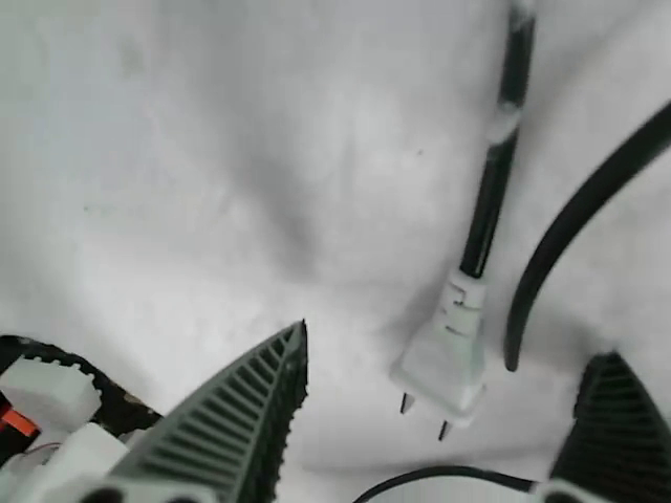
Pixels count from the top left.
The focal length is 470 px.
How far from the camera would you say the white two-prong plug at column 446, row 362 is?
~119 mm

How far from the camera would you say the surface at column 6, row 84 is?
~117 mm

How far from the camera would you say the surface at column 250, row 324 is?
~150 mm

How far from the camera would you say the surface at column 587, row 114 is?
~71 mm

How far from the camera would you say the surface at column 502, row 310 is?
~104 mm

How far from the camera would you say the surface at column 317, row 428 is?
~181 mm

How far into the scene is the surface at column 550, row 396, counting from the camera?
~116 mm

